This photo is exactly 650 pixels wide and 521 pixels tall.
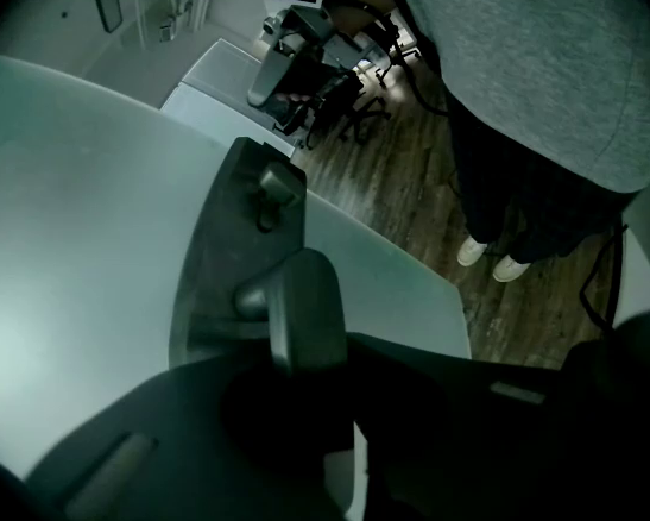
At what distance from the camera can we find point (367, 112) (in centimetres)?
134.8

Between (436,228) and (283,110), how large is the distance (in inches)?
99.00

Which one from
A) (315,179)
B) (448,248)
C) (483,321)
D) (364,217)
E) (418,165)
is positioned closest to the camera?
(483,321)

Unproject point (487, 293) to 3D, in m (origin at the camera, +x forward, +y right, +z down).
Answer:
(0.636, 0.731, 0.161)

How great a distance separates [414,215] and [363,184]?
0.57 m

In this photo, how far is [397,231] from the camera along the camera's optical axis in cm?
106.5

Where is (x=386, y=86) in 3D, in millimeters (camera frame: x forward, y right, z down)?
(1422, 689, -1947)

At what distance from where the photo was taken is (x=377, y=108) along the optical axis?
144.8 cm

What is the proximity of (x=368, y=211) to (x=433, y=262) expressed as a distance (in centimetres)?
61.4

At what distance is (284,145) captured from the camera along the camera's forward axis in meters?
2.65

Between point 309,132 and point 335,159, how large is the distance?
94.4 centimetres

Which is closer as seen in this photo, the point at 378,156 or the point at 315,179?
the point at 378,156

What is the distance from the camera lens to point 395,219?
1096 mm

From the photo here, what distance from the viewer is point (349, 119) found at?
147.0cm

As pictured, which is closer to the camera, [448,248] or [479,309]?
[479,309]

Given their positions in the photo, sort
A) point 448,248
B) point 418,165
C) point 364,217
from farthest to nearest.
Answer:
1. point 364,217
2. point 418,165
3. point 448,248

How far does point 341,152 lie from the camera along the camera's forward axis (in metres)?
1.73

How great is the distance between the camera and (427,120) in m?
1.02

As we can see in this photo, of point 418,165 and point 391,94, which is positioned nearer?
point 418,165

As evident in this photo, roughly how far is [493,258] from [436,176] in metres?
0.59

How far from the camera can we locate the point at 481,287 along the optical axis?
0.66 meters

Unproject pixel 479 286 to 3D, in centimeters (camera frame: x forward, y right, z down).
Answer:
(67.0, 70.9, 13.0)

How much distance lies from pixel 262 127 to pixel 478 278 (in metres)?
3.23
